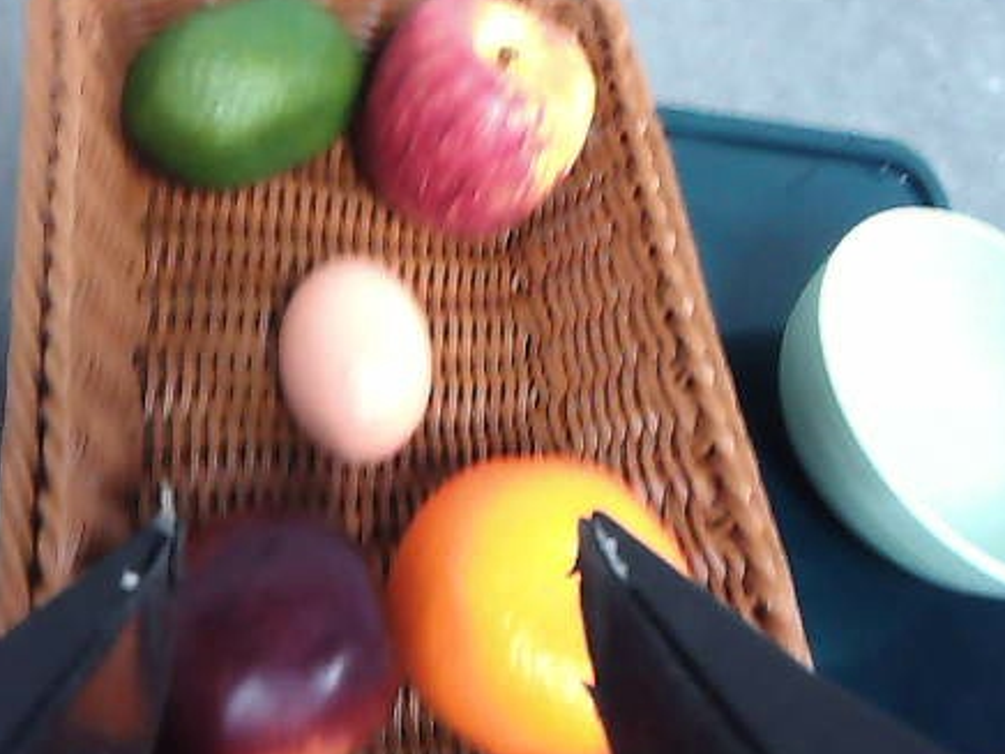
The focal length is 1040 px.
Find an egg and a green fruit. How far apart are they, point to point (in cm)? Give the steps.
Egg: pixel (356, 360), depth ≈ 28.6 cm
Green fruit: pixel (245, 88), depth ≈ 29.9 cm
Gap in the image plane ≈ 8.3 cm
Depth gap = 29.9 - 28.6 = 1.3 cm
Total distance = √(gap in the image plane² + depth gap²) = √(8.3² + 1.3²) = 8.4 cm
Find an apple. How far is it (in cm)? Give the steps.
Location: (473, 107)
Edge pixels: (413, 222), (531, 10)
Span in the image = √((531 - 413)² + (222 - 10)²) = 243 px
True span ≈ 7.7 cm
Distance from the camera = focal length × true span / span in the image = 1040 × 7.7 / 243 = 33.0 cm
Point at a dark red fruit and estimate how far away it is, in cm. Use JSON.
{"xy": [282, 660], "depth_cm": 22.0}
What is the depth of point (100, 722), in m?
0.095
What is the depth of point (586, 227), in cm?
34.9
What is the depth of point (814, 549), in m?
0.367
